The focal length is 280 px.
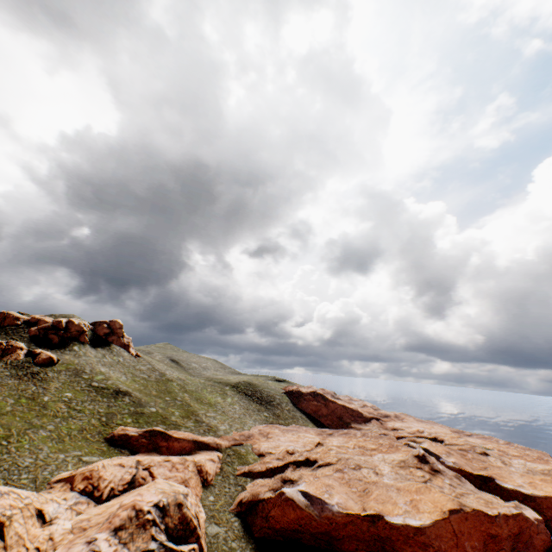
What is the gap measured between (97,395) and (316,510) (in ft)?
140

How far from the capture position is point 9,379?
47188 millimetres

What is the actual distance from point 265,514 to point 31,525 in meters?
23.5

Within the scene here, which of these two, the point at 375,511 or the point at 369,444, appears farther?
the point at 369,444

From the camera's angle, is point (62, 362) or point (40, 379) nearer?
point (40, 379)

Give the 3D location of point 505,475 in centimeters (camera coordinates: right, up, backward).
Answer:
(4450, -3866, -5344)

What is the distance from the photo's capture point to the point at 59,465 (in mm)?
33875

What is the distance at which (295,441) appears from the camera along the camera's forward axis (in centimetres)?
5450

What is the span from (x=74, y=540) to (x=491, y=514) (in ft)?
150

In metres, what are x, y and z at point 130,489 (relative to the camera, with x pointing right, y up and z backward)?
(-17.36, -25.50, -32.97)

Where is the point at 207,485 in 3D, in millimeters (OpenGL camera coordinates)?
(-9697, -29578, -39031)

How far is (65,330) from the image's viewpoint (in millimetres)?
64688

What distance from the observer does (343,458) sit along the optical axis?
4444cm

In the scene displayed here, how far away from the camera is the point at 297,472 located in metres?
38.6

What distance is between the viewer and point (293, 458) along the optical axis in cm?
4547

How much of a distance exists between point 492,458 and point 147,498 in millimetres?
71026

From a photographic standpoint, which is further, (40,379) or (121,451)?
(40,379)

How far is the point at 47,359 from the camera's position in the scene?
53875mm

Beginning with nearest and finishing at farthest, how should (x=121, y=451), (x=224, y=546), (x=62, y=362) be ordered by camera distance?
(x=224, y=546), (x=121, y=451), (x=62, y=362)

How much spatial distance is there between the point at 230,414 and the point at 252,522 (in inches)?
1164

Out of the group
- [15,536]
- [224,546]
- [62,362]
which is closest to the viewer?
[15,536]

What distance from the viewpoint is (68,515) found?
26969mm

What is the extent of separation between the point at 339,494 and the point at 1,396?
51680mm
